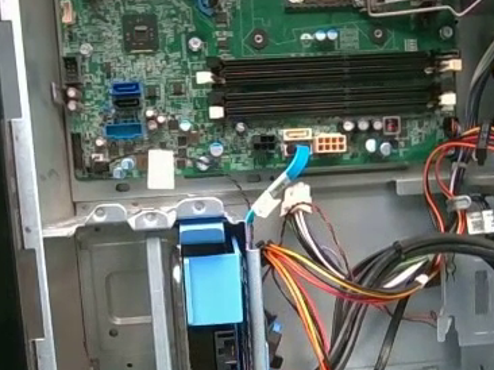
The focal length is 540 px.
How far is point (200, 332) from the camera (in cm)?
21.2
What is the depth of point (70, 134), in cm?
33.3
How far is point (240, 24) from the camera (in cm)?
33.5
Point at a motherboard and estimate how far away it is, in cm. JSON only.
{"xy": [224, 45], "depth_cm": 33.4}
